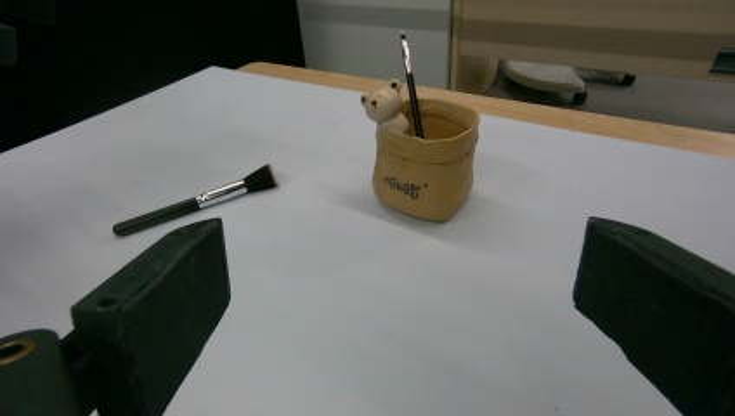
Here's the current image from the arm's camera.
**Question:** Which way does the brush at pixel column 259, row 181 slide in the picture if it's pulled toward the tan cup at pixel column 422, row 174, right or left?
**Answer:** Right.

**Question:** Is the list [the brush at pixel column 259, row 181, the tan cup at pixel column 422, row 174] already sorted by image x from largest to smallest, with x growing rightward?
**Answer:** No.

